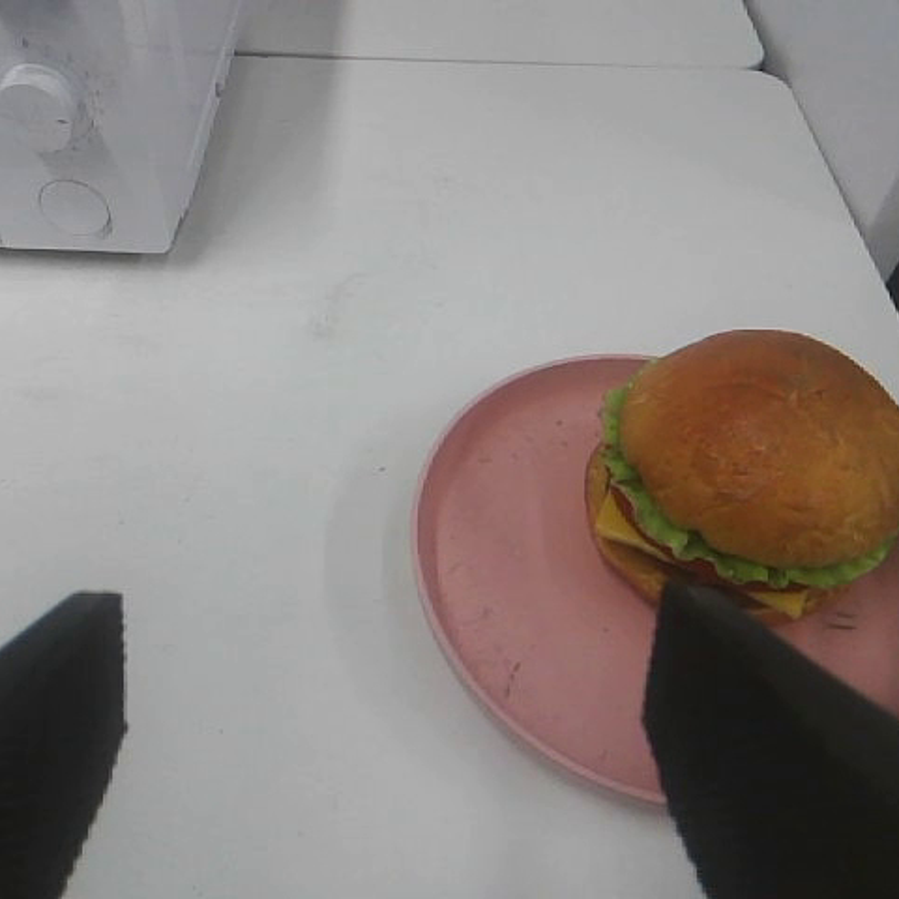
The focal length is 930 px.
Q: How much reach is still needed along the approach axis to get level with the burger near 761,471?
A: That'd be 187 millimetres.
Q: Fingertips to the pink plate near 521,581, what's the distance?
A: 281 millimetres, roughly.
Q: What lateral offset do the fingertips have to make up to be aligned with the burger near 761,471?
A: It's 130 millimetres right.
